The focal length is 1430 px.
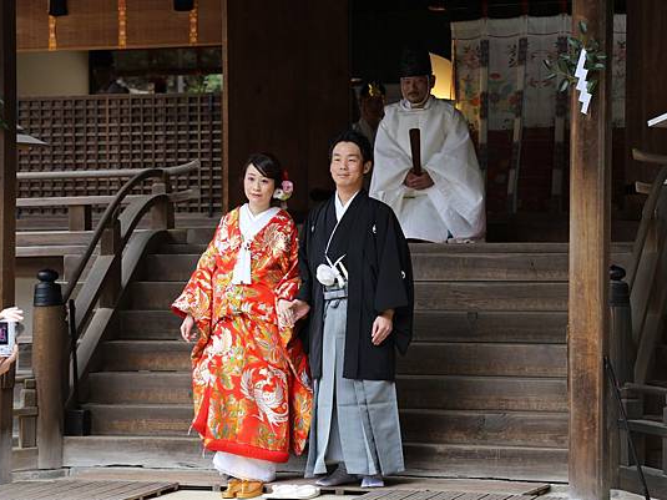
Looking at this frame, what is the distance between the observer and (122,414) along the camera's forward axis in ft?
28.6

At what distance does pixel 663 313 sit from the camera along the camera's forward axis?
8596mm

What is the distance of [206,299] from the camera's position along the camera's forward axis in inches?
312

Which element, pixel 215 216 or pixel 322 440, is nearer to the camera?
pixel 322 440

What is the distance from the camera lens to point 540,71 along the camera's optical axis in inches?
550

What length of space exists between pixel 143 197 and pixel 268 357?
2981 mm

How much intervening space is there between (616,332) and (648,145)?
382 cm

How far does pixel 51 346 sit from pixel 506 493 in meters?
2.83

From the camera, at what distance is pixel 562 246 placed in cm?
936

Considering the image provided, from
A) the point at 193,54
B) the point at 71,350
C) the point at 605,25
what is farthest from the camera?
the point at 193,54

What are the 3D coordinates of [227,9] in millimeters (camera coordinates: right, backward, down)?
(-781, -10513, -1773)

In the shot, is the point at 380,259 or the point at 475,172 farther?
the point at 475,172

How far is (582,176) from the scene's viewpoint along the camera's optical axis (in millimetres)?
7242

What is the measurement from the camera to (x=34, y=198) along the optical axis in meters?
11.4

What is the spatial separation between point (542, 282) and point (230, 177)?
2.50 meters

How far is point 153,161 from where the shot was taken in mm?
12902

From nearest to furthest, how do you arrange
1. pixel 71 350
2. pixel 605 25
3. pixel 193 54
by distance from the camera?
pixel 605 25, pixel 71 350, pixel 193 54

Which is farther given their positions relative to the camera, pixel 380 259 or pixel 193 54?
pixel 193 54

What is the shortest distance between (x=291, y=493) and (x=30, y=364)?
2.97 m

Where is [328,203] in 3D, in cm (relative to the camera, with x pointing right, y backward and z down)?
(-3, -798, -26)

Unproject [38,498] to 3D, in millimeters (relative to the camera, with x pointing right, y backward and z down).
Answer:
(-1528, -7385, 1283)

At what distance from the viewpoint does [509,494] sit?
24.3 feet

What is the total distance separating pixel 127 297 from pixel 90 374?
32.1 inches
